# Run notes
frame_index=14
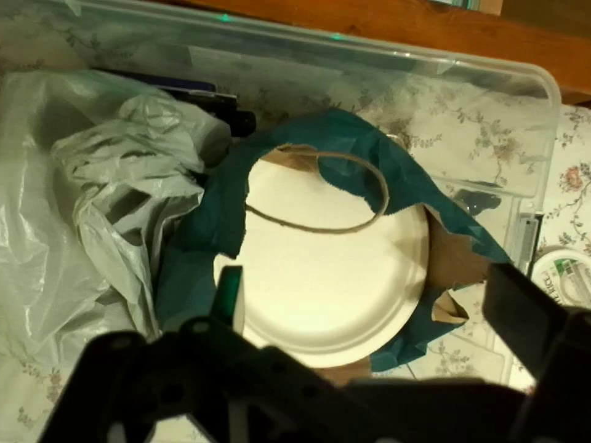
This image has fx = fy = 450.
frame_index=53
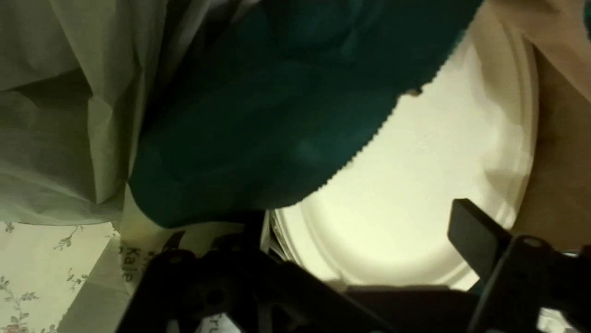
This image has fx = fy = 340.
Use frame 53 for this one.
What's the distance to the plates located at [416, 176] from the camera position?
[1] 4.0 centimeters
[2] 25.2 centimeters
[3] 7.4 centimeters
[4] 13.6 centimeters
2
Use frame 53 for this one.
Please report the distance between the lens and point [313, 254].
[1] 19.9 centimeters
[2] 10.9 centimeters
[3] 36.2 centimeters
1
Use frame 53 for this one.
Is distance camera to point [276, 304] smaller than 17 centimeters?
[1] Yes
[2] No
1
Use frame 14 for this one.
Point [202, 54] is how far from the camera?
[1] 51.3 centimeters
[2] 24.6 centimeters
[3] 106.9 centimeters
1
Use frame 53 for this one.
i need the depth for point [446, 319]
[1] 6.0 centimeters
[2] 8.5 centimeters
2
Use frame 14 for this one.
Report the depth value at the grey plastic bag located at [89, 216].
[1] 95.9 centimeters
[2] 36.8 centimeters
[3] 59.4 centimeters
2
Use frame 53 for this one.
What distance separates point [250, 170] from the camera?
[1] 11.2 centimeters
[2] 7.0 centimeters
1
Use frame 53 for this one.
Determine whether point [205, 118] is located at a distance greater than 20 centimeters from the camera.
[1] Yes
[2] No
2
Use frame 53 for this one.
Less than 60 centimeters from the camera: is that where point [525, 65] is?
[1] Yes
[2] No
1
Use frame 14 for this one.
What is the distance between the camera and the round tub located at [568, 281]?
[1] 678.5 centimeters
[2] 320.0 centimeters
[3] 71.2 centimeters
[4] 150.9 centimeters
3
